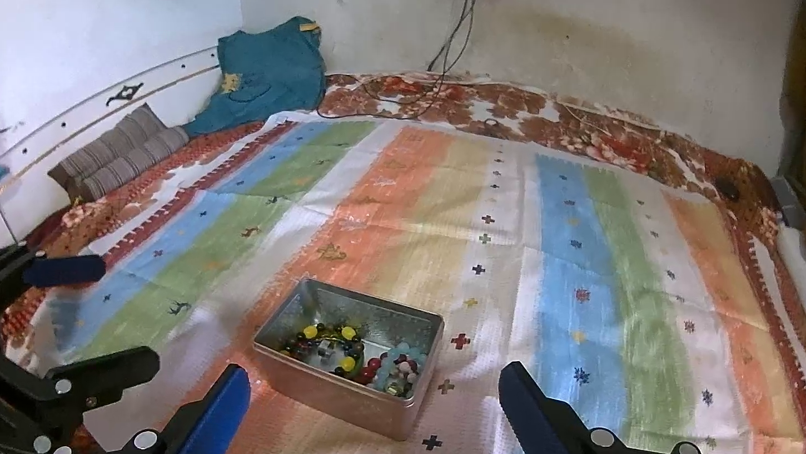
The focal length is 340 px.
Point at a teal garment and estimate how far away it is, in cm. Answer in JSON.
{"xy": [280, 67], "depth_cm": 96.3}
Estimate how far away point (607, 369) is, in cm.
30.3
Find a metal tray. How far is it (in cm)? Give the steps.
Location: (385, 323)
Edges: (324, 412), (366, 294)
Apparent size = sqrt((366 - 324)^2 + (412 - 294)^2) = 125 px
Actual size ≈ 11.3 cm
Distance from the camera = focal length * actual size / apparent size = 340 * 11.3 / 125 = 30.7 cm
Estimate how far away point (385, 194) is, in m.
0.560
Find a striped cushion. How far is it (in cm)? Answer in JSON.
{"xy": [141, 124], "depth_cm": 75.4}
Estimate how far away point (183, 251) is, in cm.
46.4
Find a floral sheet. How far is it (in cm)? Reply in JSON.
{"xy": [570, 323], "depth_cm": 35.2}
